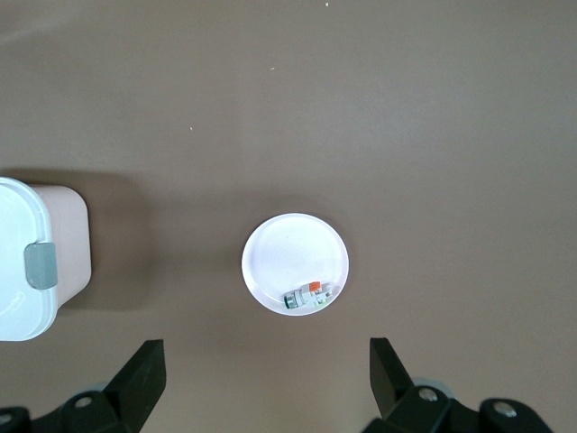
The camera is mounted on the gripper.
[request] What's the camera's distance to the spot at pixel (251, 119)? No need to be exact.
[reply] About 58 centimetres.
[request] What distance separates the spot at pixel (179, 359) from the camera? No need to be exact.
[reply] About 66 centimetres.
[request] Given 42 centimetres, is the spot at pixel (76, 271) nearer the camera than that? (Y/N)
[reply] N.
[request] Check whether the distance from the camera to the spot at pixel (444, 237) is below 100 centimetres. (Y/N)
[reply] Y.
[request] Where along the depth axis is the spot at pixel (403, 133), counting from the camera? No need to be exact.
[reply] About 57 centimetres.
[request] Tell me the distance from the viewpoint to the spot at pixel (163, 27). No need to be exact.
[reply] About 56 centimetres.
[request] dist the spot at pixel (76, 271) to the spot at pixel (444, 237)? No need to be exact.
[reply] About 62 centimetres.
